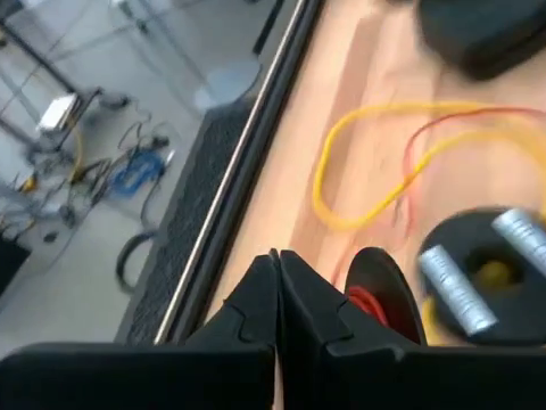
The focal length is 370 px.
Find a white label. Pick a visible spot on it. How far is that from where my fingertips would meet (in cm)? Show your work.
Where the fingertips would meet: pixel (277, 273), depth ≈ 11.0 cm
White label: pixel (471, 311), depth ≈ 17.0 cm
Ahead = object depth - fingertip depth = 17.0 - 11.0 = 6.0 cm
Right of the fingertips ≈ 9.7 cm
Down from the fingertips ≈ 2.9 cm
Straight-line distance = sqrt(ahead^2 + right^2 + down^2) = sqrt(6.0^2 + 9.7^2 + 2.9^2) = 11.8 cm
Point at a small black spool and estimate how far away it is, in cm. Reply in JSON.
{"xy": [516, 314], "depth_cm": 16.1}
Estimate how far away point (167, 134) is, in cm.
194.5
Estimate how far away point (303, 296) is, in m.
0.075
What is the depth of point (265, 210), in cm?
31.6
